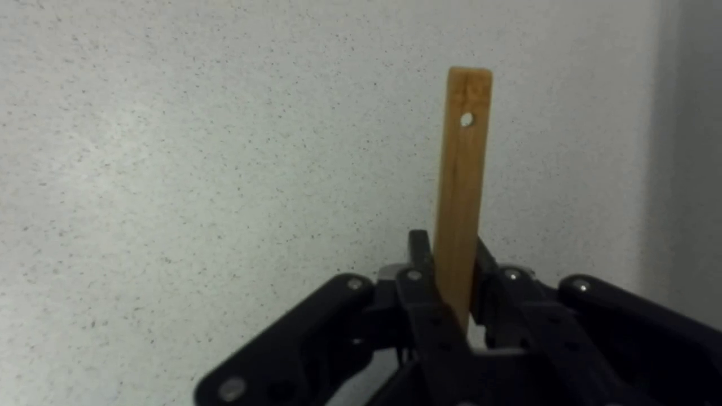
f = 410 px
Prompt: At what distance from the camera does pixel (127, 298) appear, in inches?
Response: Around 9.3 in.

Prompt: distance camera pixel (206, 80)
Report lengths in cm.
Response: Around 28.8 cm.

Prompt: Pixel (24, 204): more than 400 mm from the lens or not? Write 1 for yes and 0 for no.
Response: 0

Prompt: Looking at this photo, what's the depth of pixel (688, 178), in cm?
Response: Around 45.9 cm.

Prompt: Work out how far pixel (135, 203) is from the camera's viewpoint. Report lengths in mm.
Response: Around 251 mm.

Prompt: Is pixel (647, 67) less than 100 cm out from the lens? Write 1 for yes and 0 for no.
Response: 1

